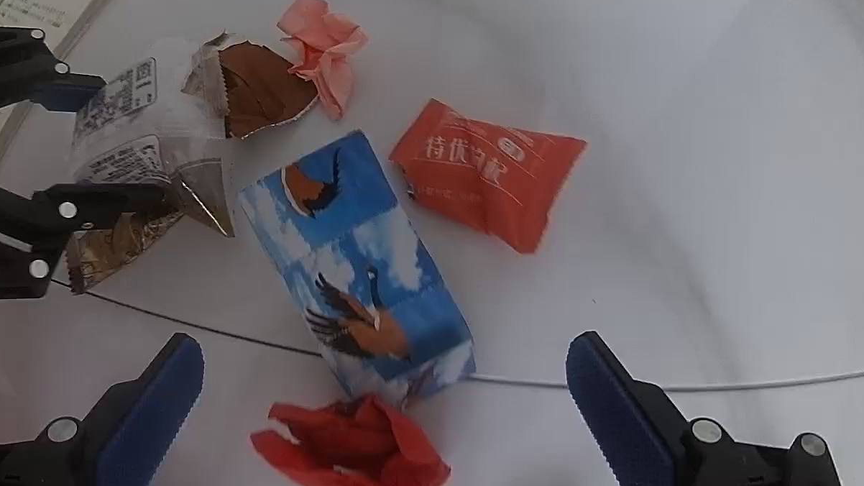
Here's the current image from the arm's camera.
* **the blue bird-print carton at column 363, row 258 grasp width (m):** 0.05
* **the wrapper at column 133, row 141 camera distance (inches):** 6
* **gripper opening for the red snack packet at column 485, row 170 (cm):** 4
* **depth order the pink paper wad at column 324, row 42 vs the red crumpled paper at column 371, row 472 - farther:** pink paper wad
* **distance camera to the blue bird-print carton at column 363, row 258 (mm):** 150
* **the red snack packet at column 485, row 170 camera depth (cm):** 16
